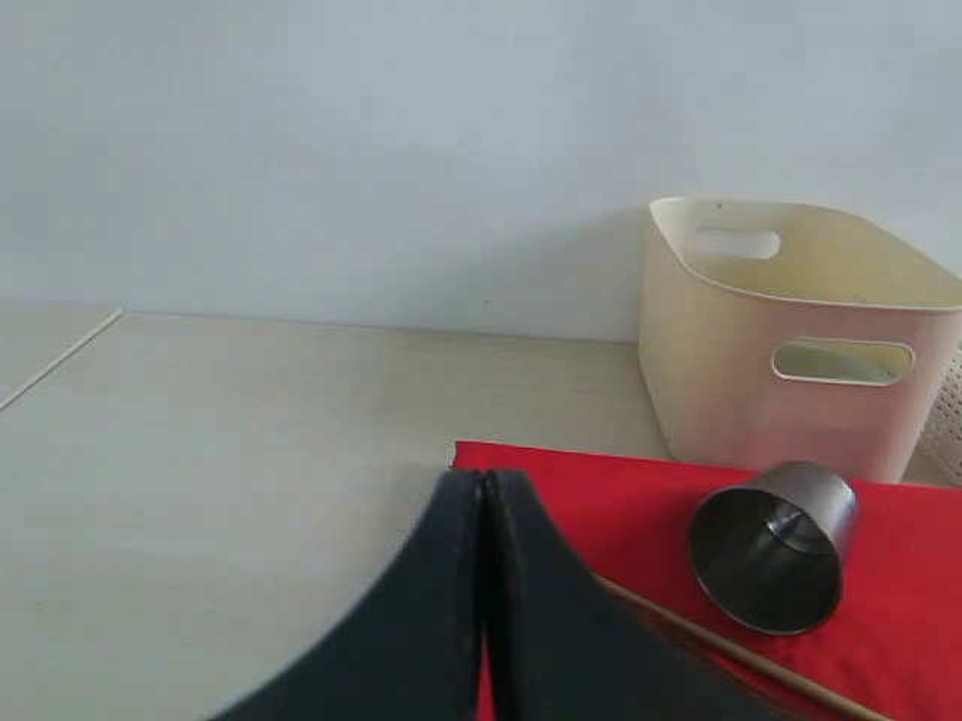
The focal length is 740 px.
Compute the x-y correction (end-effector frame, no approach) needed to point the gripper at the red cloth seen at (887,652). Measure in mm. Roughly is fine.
right: 190 mm; down: 194 mm

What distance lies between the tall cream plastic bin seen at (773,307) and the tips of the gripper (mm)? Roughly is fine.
about 348 mm

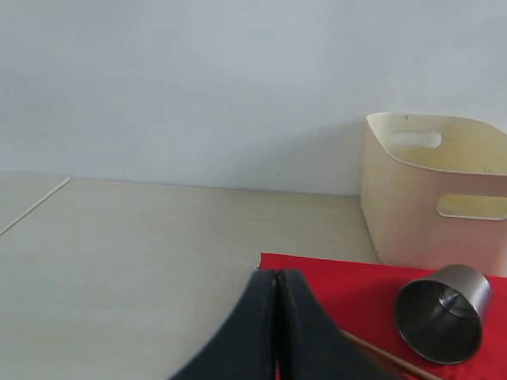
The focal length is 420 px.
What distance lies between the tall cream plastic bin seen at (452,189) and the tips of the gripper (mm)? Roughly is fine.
about 357 mm

